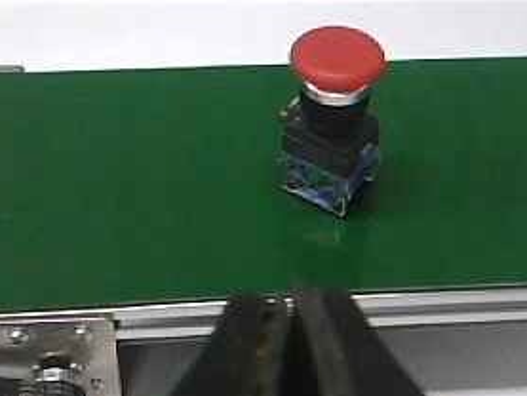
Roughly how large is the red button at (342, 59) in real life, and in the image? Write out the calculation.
True size ≈ 3.6 cm
Edge pixels: (292, 59), (385, 59)
Size in the image = 385 − 292 = 93 px
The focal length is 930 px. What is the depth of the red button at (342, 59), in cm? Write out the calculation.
Distance = focal length × true size / size in the image = 930 × 3.6 / 93 = 36.0 cm
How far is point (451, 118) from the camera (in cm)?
45.3
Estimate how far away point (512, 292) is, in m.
0.38
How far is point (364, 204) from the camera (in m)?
0.41
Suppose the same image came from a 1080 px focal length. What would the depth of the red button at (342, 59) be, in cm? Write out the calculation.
Distance = focal length × true size / size in the image = 1080 × 3.6 / 93 = 41.8 cm
